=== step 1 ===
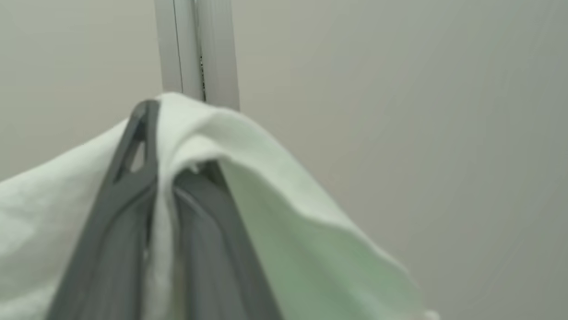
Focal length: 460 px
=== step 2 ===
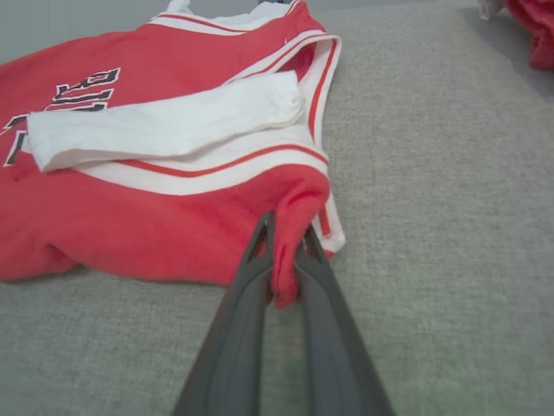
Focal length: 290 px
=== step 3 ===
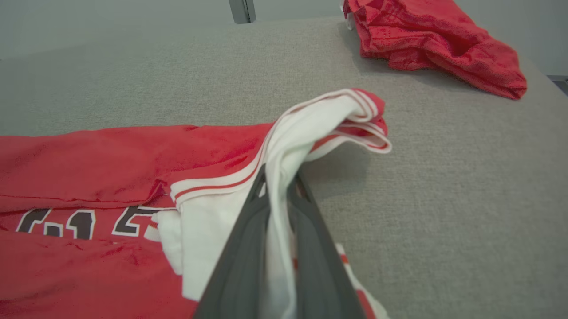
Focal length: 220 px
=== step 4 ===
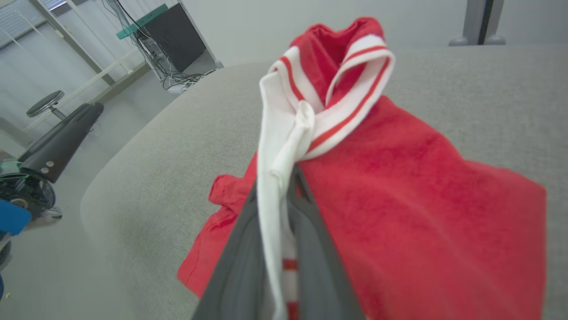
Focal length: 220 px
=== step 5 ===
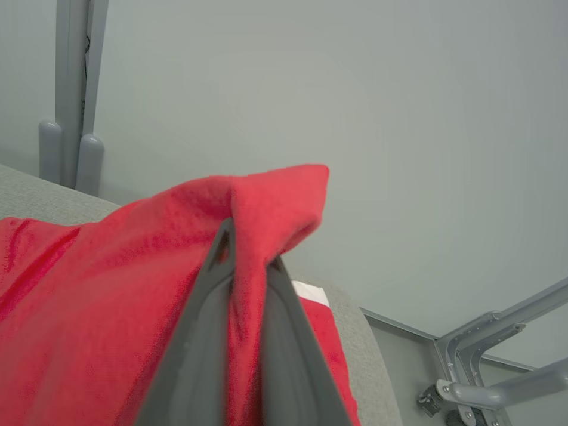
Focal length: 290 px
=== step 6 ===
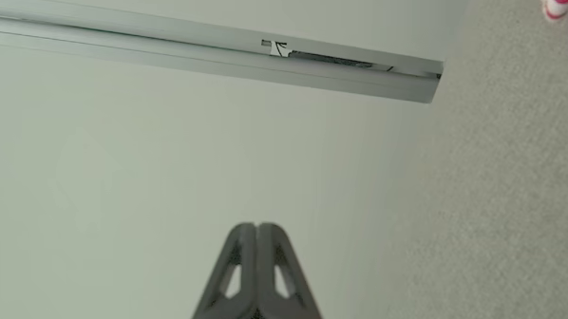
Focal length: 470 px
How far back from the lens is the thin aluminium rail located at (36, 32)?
0.672 m

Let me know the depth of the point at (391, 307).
0.392 m

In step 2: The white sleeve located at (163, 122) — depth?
0.141 m

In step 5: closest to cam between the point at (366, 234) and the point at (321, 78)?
the point at (321, 78)

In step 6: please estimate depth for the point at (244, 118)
0.738 m

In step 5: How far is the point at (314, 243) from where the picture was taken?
0.674 m

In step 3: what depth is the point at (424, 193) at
0.152 m

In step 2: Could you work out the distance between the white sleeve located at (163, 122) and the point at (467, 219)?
0.144 m

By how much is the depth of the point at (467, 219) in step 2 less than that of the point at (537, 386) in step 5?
0.539 m

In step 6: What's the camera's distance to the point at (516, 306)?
0.229 m

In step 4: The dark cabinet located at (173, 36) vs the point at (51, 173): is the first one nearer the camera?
no

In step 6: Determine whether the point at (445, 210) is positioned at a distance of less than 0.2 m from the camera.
no

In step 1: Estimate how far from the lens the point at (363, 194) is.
0.447 m

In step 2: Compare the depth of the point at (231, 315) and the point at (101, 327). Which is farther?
the point at (101, 327)

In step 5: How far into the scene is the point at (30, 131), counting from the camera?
0.454 m

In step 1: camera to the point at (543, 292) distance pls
0.461 m

